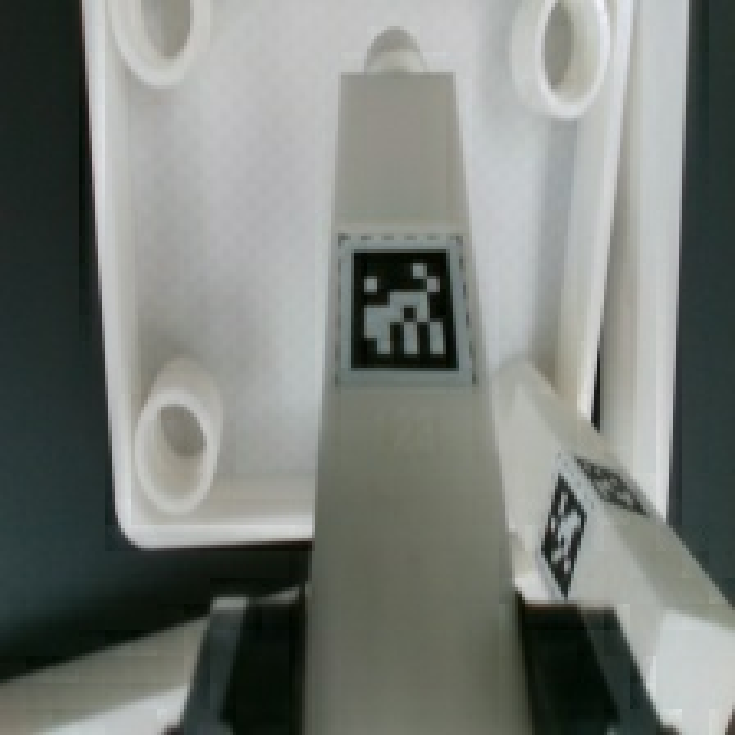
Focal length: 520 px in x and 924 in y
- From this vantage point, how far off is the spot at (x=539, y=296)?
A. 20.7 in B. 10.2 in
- B. 10.2 in
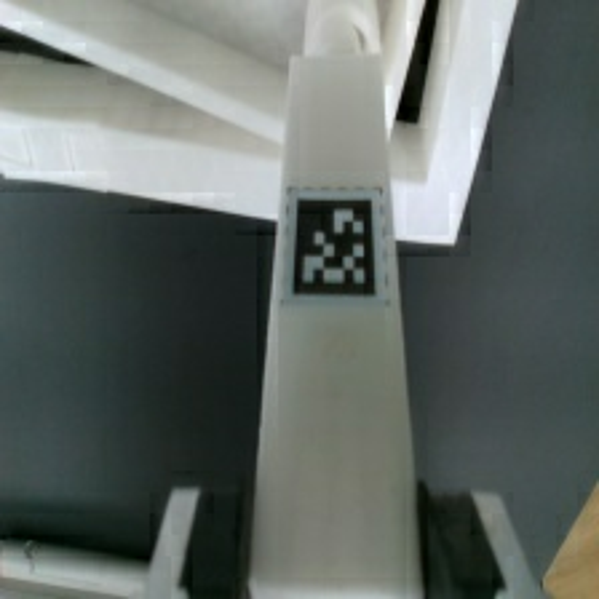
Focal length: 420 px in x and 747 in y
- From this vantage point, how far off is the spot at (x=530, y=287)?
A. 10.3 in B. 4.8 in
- A. 10.3 in
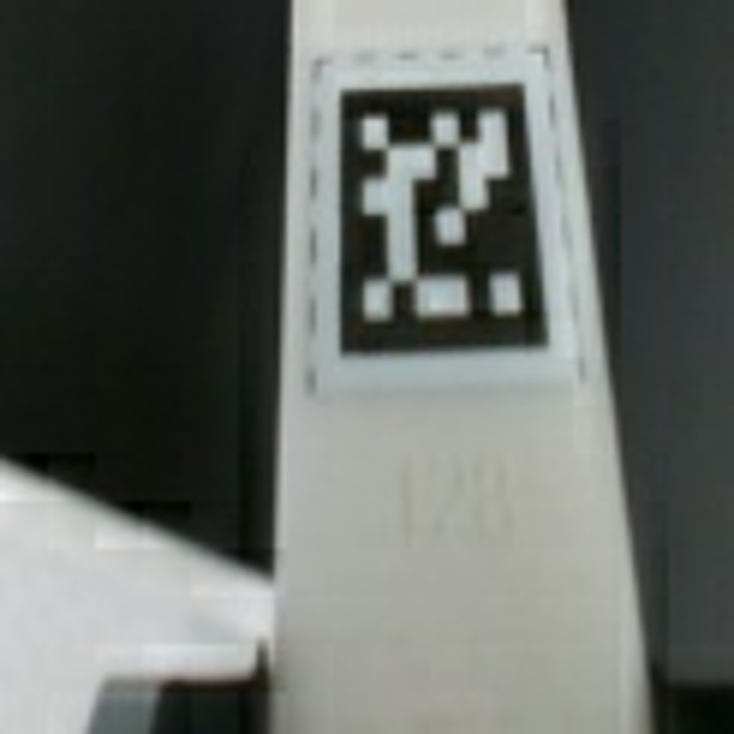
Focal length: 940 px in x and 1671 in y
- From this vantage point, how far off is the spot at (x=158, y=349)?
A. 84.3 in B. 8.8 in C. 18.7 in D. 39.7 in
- B. 8.8 in
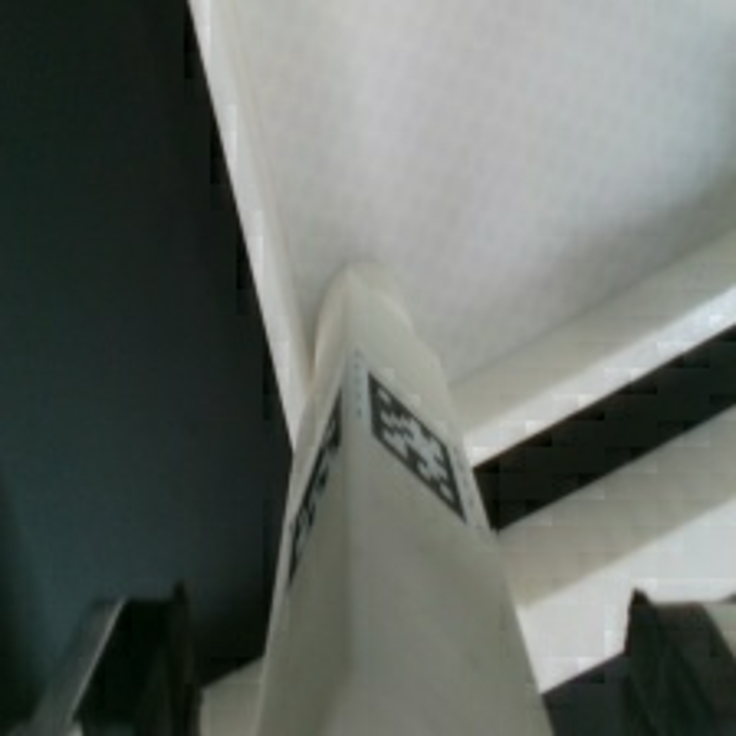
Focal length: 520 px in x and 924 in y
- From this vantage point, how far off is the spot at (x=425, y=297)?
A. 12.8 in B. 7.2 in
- B. 7.2 in
